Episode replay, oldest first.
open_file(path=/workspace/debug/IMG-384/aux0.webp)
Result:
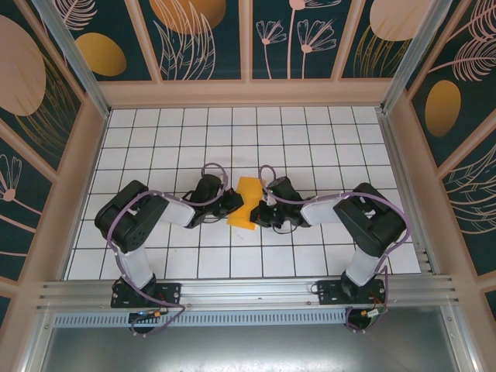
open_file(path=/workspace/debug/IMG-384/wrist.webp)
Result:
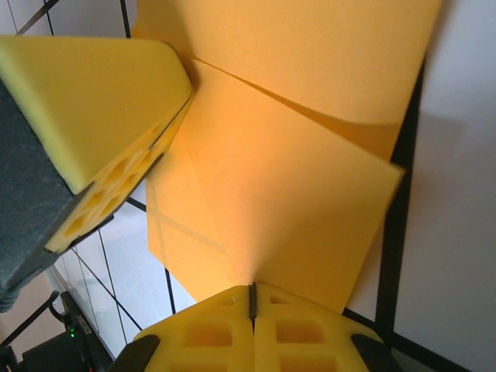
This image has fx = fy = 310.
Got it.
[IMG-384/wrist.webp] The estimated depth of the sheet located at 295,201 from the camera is 7.3cm.
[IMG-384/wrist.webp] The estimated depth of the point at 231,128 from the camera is 8.1cm.
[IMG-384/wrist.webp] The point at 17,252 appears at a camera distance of 7.2cm.
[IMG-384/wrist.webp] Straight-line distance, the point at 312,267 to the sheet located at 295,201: 1.7cm.
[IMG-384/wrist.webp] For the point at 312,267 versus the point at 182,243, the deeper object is the point at 182,243.
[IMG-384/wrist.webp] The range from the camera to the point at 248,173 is 8.2cm.
